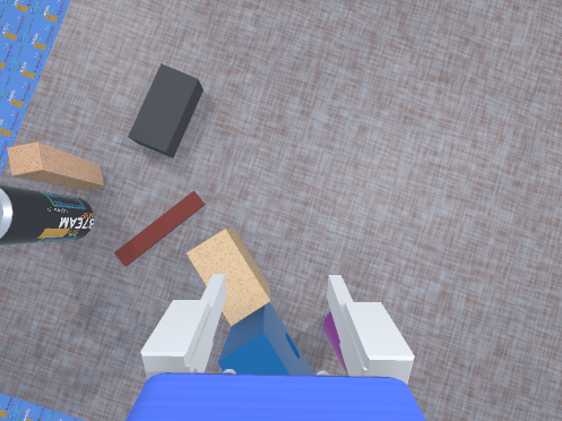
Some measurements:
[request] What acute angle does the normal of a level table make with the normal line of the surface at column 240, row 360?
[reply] 0 deg
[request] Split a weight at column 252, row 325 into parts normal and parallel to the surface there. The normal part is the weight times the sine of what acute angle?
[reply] 0 deg
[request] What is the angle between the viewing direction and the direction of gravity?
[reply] 5 deg
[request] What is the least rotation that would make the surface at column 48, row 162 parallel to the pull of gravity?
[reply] 0 deg
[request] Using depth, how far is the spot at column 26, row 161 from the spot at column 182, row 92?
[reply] 20.0 cm
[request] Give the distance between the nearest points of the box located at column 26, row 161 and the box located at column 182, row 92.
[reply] 6.6 cm
